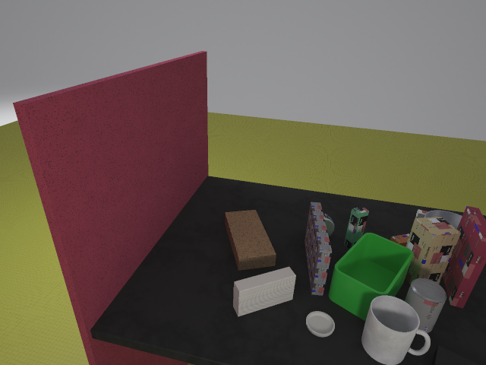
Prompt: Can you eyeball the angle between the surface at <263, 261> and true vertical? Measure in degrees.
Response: 0

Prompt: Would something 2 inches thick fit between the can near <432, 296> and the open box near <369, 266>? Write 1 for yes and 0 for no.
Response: 0

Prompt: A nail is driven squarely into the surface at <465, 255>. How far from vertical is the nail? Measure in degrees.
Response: 90

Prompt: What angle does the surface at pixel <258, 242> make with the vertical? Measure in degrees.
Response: 90

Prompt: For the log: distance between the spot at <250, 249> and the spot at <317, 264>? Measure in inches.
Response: 8

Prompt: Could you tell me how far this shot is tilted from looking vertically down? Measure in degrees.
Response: 62

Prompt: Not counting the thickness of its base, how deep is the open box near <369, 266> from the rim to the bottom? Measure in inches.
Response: 4

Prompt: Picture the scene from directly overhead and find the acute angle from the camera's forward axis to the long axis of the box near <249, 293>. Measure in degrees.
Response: 66

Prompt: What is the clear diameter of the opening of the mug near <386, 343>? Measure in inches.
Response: 4

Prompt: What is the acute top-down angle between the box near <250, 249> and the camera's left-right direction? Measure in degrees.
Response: 78

